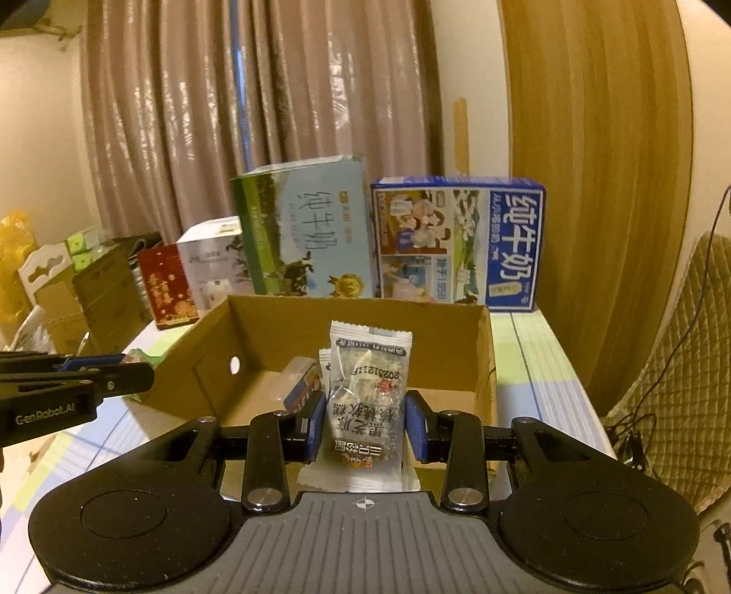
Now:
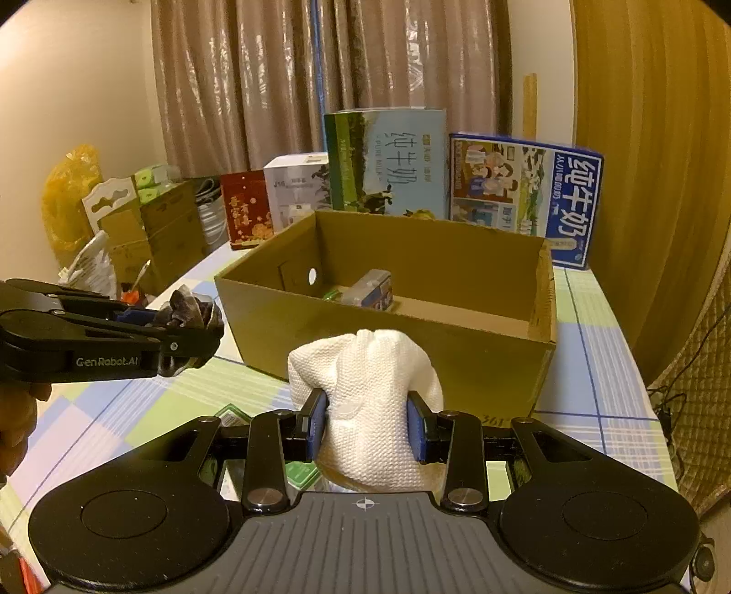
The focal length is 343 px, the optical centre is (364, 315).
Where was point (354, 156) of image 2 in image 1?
[267, 223]
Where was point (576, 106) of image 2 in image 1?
[511, 132]
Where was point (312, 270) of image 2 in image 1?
[234, 358]
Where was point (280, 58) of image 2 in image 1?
[204, 105]
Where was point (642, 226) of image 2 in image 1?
[591, 251]
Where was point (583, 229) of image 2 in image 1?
[527, 270]
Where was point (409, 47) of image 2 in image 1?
[333, 82]
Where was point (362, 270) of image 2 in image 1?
[287, 357]
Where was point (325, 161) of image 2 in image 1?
[238, 231]
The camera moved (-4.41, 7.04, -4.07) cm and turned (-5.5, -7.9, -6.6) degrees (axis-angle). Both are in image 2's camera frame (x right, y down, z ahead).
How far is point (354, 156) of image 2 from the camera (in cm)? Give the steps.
In image 1: (267, 223)
Lens distortion: too large to triangulate
Depth: about 54.9 cm
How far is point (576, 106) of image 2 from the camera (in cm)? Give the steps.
In image 1: (511, 132)
Lens distortion: too large to triangulate
Depth: about 47.9 cm
